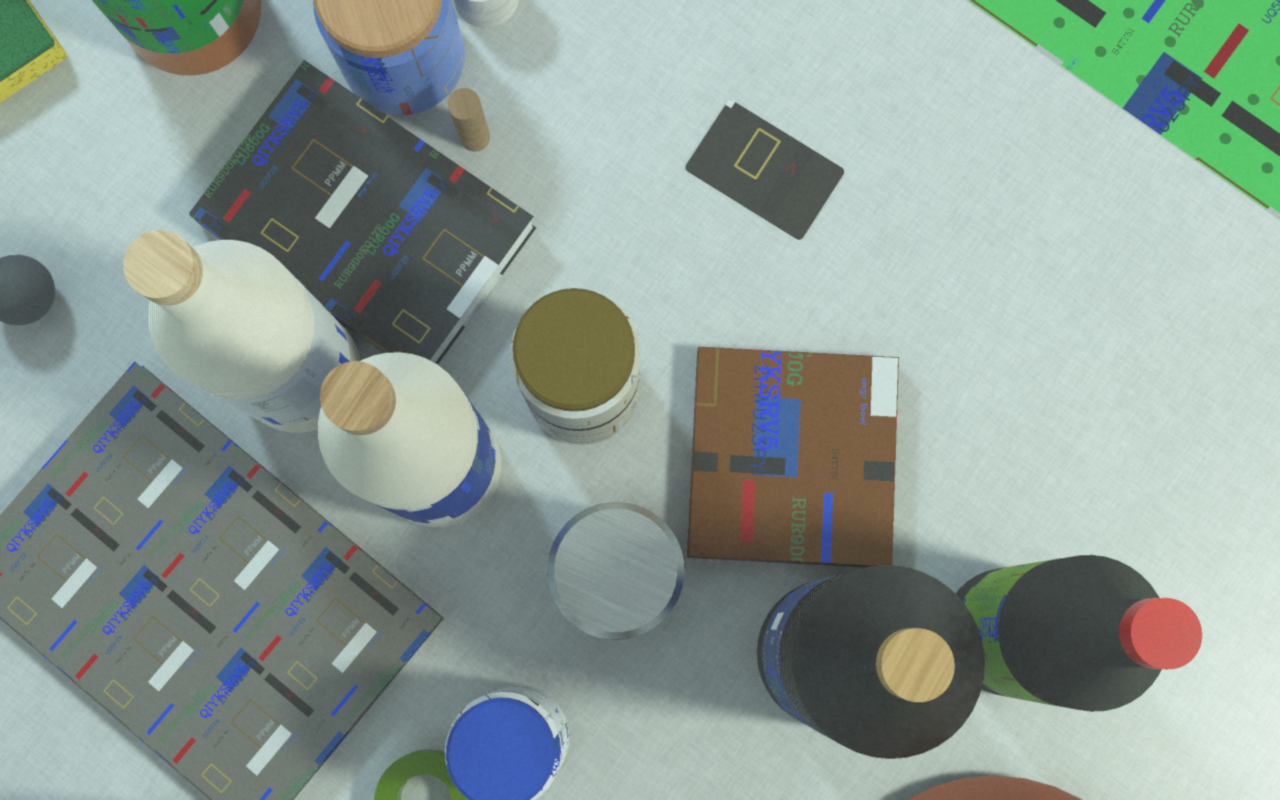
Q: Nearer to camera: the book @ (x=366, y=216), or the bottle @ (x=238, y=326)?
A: bottle
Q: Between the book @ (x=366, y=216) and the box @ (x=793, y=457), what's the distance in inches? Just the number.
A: 11.6
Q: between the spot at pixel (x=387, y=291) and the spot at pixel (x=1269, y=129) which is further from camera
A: spot at pixel (x=1269, y=129)
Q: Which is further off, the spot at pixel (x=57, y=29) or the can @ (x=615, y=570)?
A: spot at pixel (x=57, y=29)
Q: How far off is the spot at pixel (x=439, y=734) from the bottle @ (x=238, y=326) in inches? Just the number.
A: 12.3
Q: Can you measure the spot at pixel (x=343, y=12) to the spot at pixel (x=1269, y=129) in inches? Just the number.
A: 54.2
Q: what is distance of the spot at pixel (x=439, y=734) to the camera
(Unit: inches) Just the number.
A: 38.6
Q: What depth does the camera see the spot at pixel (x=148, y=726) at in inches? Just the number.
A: 38.0
